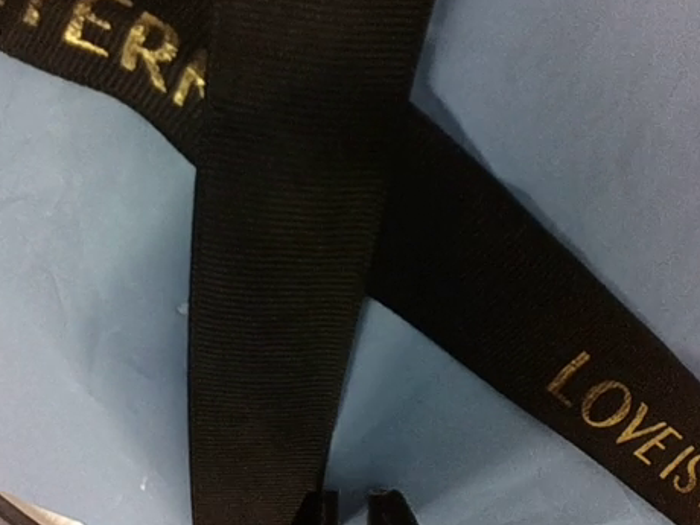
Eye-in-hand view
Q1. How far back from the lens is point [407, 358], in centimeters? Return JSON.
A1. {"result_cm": 8.0}

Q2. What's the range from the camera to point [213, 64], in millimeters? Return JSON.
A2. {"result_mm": 60}

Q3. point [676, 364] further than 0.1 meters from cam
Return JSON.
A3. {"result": false}

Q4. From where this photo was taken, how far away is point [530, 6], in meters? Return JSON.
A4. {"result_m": 0.060}

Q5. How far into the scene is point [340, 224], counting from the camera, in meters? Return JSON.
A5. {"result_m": 0.070}

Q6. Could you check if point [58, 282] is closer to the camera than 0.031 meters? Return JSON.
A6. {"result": false}

